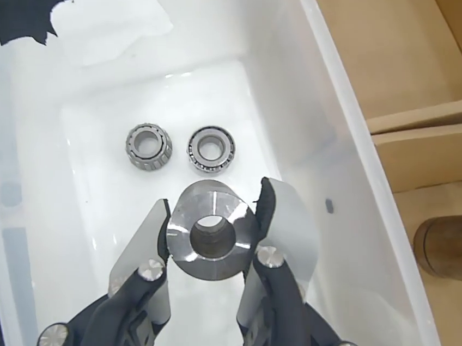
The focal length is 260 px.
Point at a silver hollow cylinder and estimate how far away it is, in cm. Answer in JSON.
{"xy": [213, 240], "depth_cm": 11.3}
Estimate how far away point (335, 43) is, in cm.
22.7
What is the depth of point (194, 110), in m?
0.226
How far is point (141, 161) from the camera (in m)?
0.207
